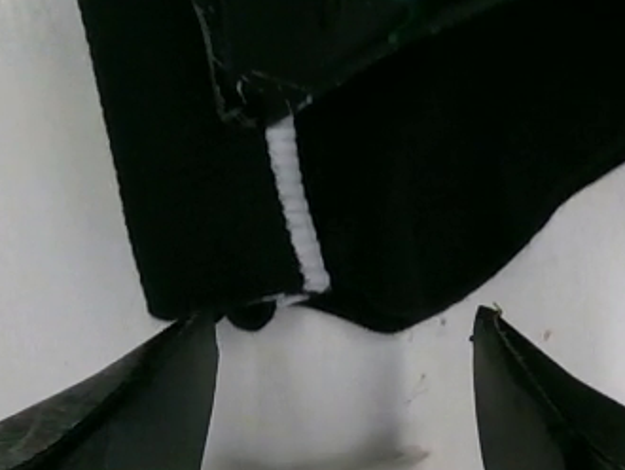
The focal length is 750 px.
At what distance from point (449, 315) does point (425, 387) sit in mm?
22

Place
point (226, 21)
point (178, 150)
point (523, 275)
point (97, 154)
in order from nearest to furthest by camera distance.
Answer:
1. point (226, 21)
2. point (178, 150)
3. point (97, 154)
4. point (523, 275)

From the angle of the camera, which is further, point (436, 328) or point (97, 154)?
point (436, 328)

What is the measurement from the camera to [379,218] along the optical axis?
0.623ft

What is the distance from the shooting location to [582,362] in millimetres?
211

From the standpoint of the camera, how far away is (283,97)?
15.4 cm

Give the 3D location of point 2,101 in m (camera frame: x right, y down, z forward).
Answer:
(-0.071, -0.031, 0.177)

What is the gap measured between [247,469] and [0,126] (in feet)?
0.356

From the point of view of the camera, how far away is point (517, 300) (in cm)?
20.4

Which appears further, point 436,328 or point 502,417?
point 436,328

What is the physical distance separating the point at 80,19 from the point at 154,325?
76 millimetres

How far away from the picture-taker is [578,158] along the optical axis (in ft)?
0.640

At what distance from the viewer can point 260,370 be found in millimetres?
200

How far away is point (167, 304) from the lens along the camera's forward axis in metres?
0.164

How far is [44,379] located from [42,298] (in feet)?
0.071

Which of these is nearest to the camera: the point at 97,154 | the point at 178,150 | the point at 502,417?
the point at 502,417

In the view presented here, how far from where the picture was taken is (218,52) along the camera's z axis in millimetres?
145

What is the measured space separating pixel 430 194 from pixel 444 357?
0.047 meters

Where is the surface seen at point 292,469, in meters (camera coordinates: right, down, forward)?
(-0.005, 0.065, 0.208)

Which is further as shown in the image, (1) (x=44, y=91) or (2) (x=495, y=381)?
(1) (x=44, y=91)

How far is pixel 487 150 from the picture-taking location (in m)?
0.191

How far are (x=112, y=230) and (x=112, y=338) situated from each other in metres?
0.028

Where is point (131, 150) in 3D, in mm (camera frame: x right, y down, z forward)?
(-38, -18, 162)
